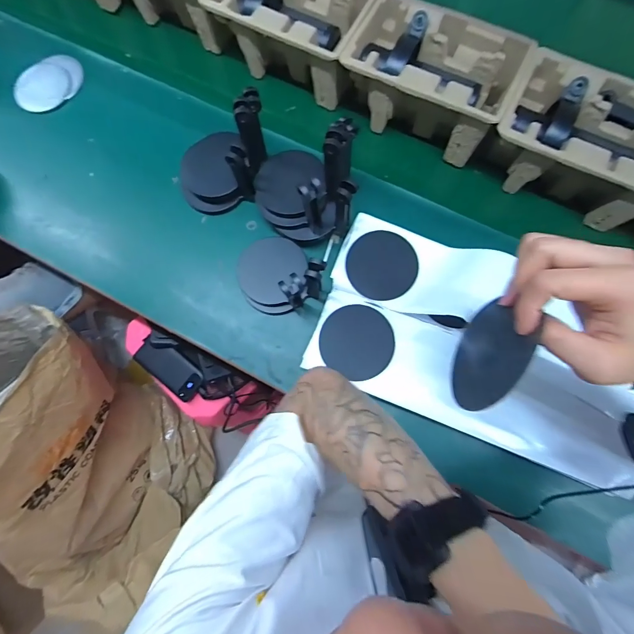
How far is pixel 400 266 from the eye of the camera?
18.06 inches

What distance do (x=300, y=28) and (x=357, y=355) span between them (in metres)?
0.452

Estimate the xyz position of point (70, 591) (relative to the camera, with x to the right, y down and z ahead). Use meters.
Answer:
(-0.620, 0.692, 0.882)

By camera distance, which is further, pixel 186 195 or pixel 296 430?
pixel 186 195

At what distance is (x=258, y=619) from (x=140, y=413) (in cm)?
97.1

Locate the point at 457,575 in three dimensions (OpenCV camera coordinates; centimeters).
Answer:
(8.0, 14.8, 20.1)

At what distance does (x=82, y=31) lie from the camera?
717 millimetres

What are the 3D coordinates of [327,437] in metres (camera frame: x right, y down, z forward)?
(0.008, 0.096, 0.278)

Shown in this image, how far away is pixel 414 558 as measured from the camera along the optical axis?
208mm

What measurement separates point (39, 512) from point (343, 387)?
77.4 cm

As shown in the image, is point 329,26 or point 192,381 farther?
point 192,381

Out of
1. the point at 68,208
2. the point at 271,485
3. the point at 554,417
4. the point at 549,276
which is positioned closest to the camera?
the point at 549,276

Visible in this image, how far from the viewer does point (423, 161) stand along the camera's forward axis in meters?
0.579

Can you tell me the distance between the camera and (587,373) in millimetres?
208

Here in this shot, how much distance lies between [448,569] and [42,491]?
81.6 cm

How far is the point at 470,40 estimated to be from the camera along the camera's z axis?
48.0 centimetres

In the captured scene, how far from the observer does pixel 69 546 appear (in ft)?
2.589

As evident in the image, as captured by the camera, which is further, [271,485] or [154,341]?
[154,341]

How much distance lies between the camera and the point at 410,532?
21.2cm

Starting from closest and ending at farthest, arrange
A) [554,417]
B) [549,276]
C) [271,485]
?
[549,276], [271,485], [554,417]

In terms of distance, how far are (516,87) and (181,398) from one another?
75.4 centimetres

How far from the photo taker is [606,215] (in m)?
0.485

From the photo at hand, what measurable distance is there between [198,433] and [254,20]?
3.290 feet
